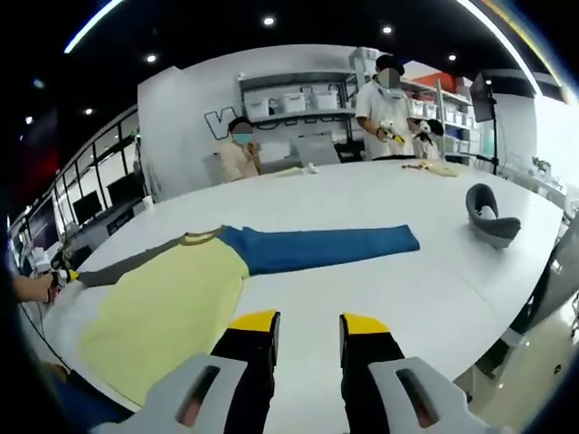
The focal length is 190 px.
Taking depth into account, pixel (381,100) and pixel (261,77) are 1495 mm apart.
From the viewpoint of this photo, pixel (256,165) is 1762 mm away.
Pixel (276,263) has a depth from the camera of 324 mm.
